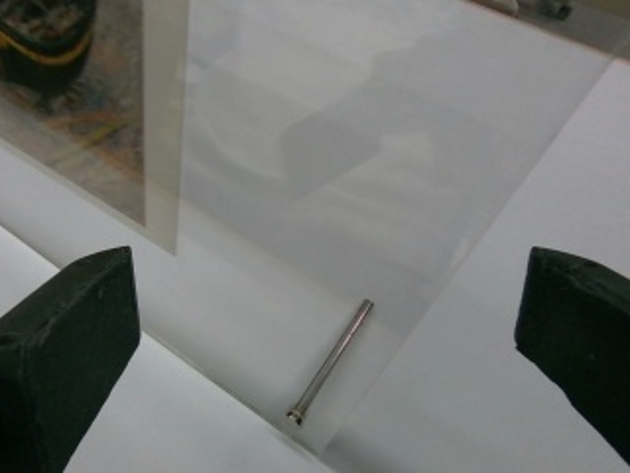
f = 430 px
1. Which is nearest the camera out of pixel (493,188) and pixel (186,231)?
pixel (186,231)
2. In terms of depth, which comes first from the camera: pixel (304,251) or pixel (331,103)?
pixel (304,251)
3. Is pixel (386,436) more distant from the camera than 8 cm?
Yes.
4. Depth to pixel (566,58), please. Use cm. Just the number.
36.9
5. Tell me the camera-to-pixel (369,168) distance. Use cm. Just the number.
25.2
